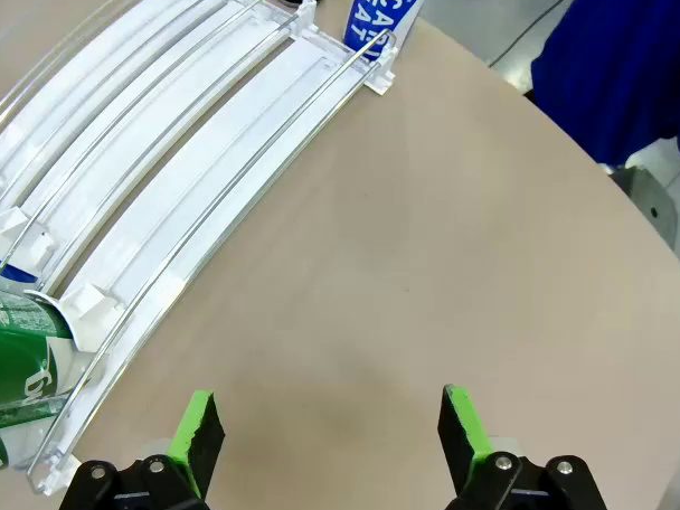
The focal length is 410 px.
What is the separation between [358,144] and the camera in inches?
10.39

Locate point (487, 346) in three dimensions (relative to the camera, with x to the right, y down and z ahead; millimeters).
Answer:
(91, 56, 237)

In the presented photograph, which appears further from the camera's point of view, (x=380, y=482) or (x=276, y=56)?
(x=276, y=56)

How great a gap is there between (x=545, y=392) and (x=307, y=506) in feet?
0.545

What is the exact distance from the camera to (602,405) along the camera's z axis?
8.89 inches

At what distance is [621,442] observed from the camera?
0.718 ft

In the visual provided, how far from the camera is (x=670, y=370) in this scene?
0.229 meters

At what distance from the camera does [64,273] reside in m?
0.240

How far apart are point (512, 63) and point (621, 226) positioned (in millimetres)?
1379

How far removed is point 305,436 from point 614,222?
261 mm

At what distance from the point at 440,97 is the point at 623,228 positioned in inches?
6.60

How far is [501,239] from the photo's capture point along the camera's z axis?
251mm

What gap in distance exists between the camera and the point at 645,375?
0.751ft

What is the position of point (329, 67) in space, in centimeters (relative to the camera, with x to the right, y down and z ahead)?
(-0.7, -13.7, 27.7)

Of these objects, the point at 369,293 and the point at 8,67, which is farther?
the point at 8,67

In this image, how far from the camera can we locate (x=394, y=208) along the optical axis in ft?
0.836

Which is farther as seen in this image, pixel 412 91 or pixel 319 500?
pixel 412 91
